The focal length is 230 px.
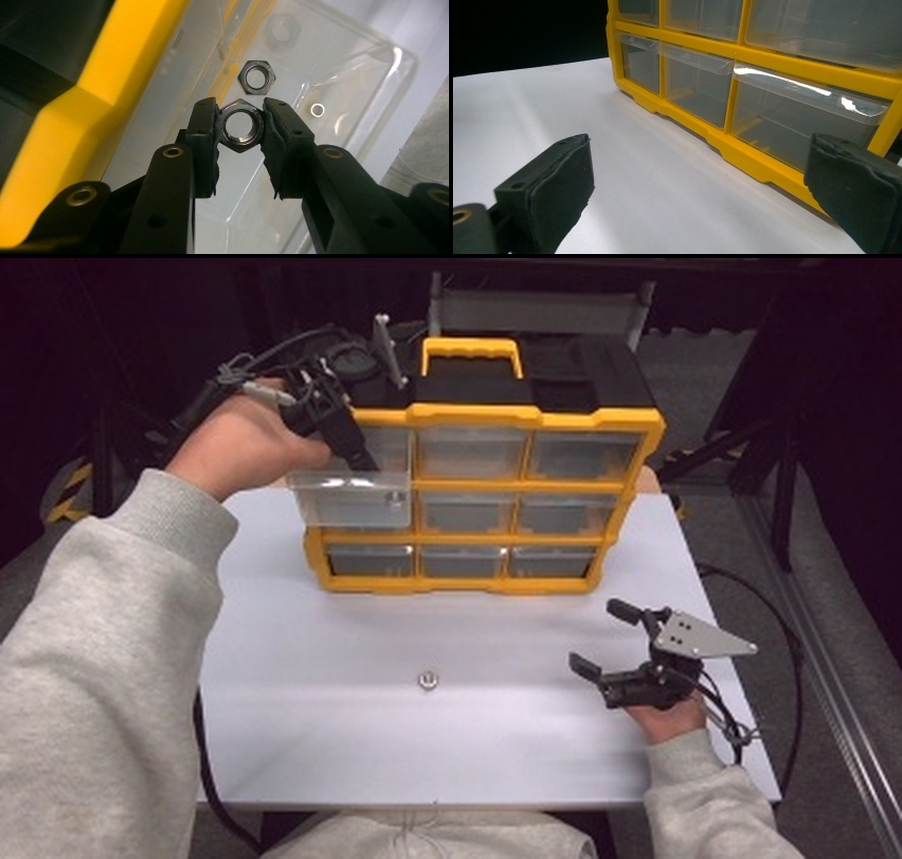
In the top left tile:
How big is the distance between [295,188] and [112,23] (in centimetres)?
8.4

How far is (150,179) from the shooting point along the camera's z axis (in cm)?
6.5

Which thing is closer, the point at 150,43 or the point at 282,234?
the point at 150,43

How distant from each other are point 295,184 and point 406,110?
37.5 cm

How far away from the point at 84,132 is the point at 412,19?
46.2 centimetres

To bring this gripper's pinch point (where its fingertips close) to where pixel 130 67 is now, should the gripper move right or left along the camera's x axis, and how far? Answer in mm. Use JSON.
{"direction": "left", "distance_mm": 37}

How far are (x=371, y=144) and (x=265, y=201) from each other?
19.2 centimetres

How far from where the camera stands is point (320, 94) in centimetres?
36.1

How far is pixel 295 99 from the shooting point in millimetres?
363

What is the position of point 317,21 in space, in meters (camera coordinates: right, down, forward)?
(0.146, -0.163, 0.354)

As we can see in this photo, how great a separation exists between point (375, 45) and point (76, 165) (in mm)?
422

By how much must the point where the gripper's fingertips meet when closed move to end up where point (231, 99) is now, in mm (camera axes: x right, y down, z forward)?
(2, -51, 255)

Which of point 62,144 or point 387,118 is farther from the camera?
point 387,118

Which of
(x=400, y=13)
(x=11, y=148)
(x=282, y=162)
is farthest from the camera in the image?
(x=400, y=13)

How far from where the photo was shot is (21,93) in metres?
0.060

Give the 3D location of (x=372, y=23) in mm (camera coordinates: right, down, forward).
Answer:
(229, -158, 349)

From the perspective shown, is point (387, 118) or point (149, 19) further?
point (387, 118)

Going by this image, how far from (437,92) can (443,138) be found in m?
0.072

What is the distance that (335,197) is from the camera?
60mm

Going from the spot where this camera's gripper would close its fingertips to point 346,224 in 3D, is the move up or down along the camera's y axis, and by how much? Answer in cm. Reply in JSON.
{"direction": "down", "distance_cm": 1.7}

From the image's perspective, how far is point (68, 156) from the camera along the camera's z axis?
0.061m

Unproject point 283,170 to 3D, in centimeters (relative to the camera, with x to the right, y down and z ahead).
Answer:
(2.2, 1.7, 8.6)

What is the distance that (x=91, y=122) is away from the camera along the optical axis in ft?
0.205

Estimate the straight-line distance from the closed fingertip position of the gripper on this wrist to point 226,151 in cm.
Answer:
26.4

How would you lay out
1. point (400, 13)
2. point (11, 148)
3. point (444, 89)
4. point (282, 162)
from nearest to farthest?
point (11, 148) → point (282, 162) → point (400, 13) → point (444, 89)

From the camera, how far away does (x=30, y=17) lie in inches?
2.57

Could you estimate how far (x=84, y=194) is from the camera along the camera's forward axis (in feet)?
0.201
